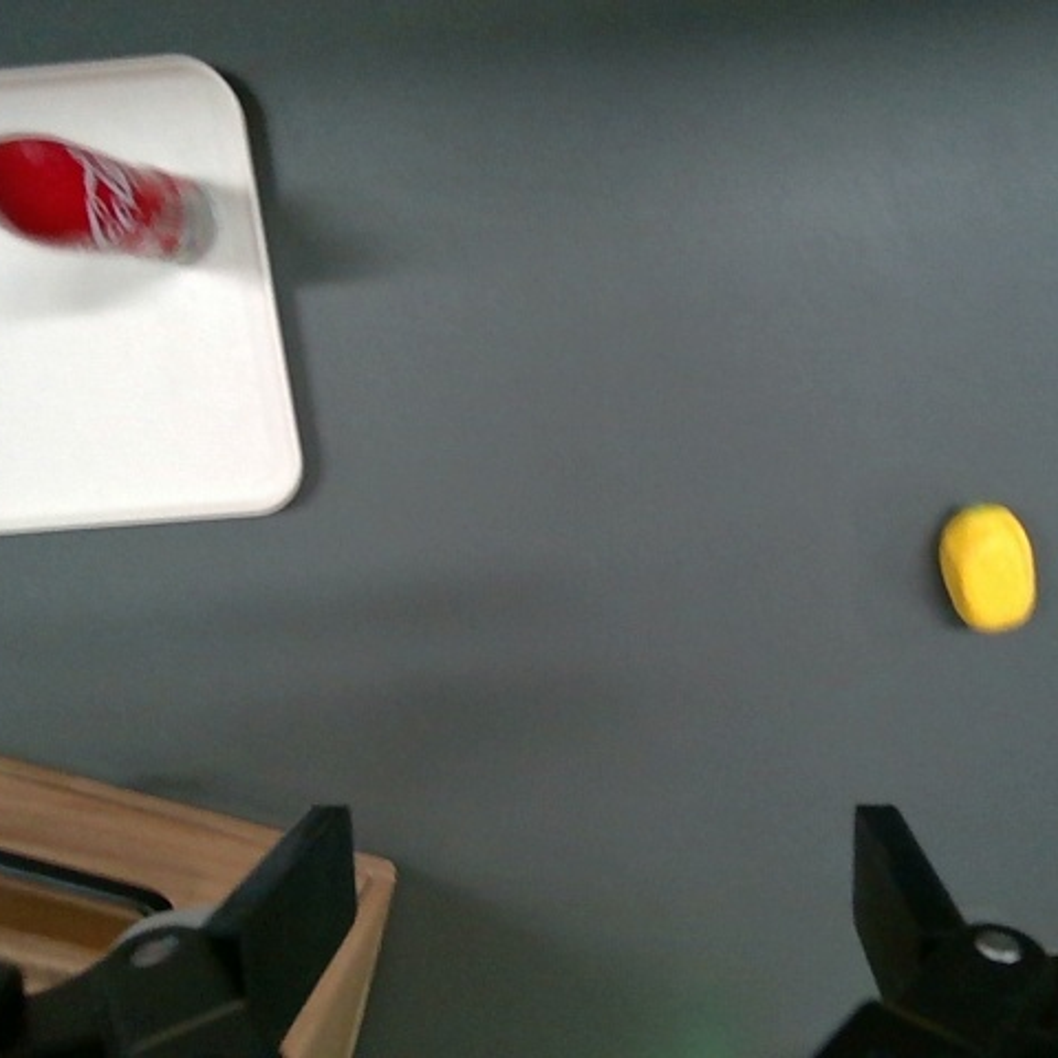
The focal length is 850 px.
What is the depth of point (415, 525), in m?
0.544
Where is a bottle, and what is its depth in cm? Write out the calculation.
Pixel: (56, 192)
Edges: (55, 244), (82, 148)
Size in pixels = √((82 - 55)² + (244 - 148)²) = 100 px
True size ≈ 4.7 cm
Depth = focal length × true size / size in pixels = 850 × 4.7 / 100 = 40.0 cm
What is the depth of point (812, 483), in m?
0.538
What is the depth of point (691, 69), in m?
0.485
